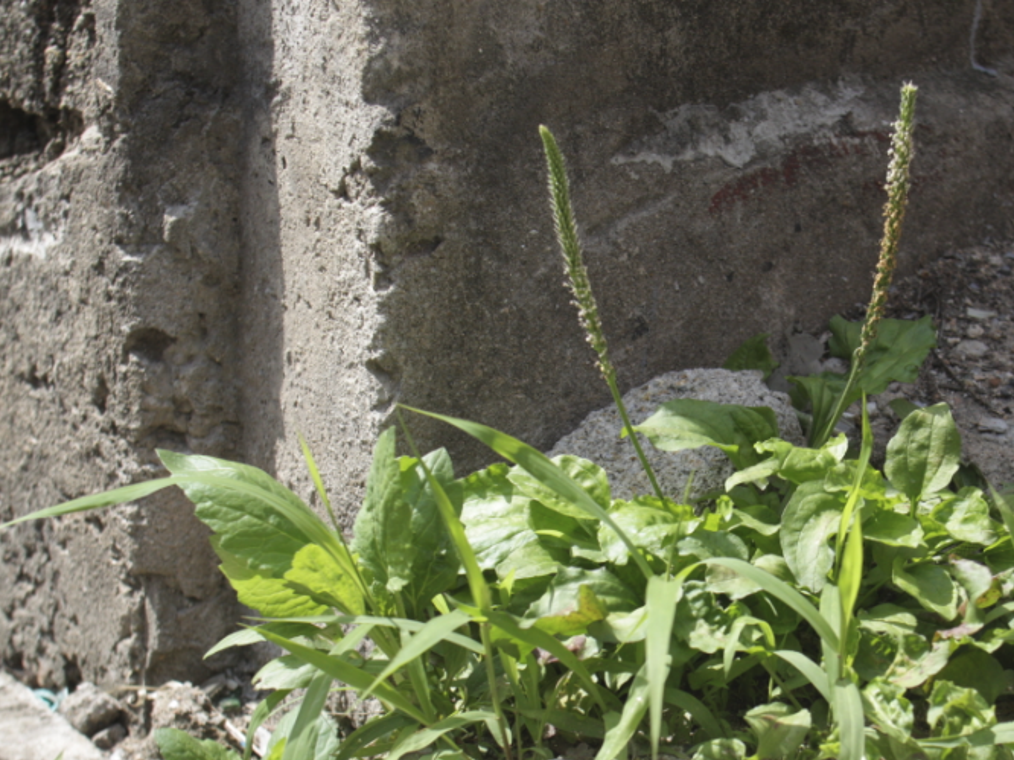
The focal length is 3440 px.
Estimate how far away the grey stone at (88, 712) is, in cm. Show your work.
Endpoints: (80, 683), (120, 722)
Physical size ≈ 3.2 cm
Apparent size = sqrt((120 - 80)^2 + (722 - 683)^2) = 56 px
Depth = focal length * physical size / apparent size = 3440 * 3.2 / 56 = 196.6 cm
